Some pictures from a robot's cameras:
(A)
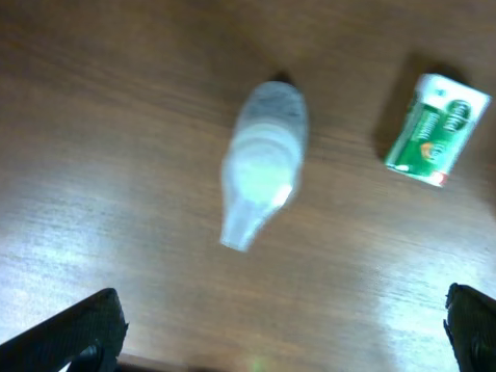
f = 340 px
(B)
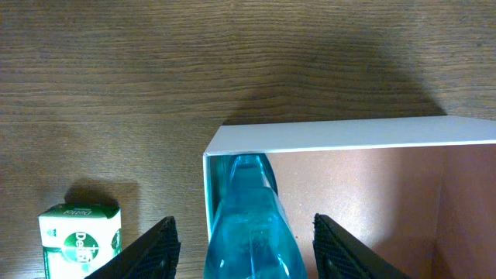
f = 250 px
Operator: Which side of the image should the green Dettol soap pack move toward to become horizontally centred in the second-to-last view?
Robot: left
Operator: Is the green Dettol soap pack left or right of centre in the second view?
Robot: left
